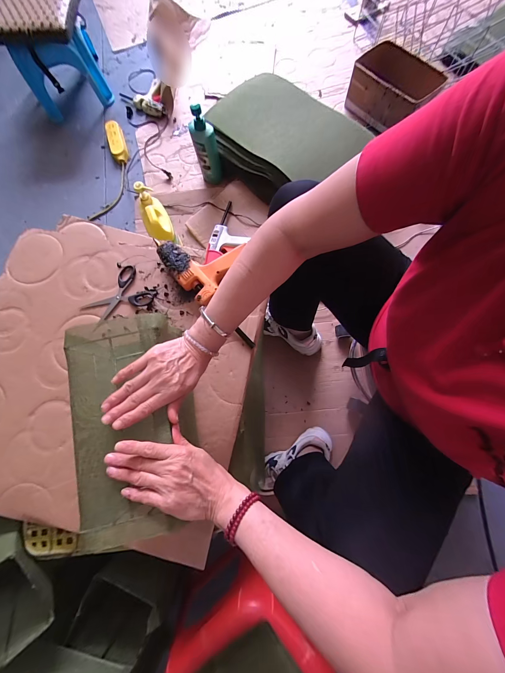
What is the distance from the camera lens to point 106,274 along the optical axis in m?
0.547

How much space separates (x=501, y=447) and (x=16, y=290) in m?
0.797

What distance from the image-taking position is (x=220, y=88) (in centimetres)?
110.4

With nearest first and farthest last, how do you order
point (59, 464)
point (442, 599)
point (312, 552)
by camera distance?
1. point (442, 599)
2. point (312, 552)
3. point (59, 464)

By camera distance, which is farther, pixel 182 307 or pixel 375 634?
pixel 182 307

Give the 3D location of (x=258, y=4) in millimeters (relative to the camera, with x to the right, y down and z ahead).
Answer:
(27, -1550, 1202)

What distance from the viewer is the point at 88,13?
115.8 centimetres

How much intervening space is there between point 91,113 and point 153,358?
4.335 ft

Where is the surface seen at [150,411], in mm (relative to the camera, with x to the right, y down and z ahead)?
(-136, 100, 344)

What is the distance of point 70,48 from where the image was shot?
36.13 inches

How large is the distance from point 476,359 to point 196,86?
145.7 centimetres

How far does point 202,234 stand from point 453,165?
0.854 m

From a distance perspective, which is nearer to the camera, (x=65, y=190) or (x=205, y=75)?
(x=65, y=190)

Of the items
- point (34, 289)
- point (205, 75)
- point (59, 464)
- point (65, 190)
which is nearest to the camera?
point (59, 464)

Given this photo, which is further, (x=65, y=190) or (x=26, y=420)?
(x=65, y=190)

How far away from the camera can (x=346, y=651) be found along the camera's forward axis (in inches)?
8.67

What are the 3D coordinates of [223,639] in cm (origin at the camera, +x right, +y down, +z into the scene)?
(-4.9, 51.7, 44.0)

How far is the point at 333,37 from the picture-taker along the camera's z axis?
1127 millimetres

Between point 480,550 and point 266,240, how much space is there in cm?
97.7

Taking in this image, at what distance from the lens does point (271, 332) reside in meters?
0.807

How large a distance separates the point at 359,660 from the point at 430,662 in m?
0.056

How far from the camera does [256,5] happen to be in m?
1.202

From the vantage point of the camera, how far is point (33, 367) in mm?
507
